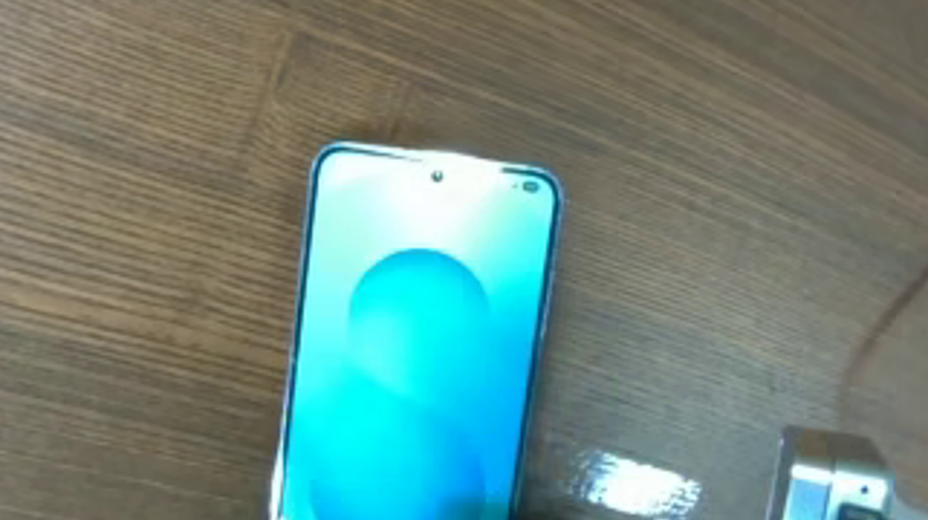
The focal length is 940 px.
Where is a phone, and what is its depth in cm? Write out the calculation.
Pixel: (429, 223)
Edge pixels: (289, 385), (527, 417)
Size in the image = sqrt((527 - 289)**2 + (417 - 385)**2) = 240 px
Actual size ~ 6.8 cm
Depth = focal length * actual size / size in the image = 940 * 6.8 / 240 = 26.6 cm
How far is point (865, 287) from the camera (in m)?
0.348
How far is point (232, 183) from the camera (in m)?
0.262
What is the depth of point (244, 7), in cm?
25.5
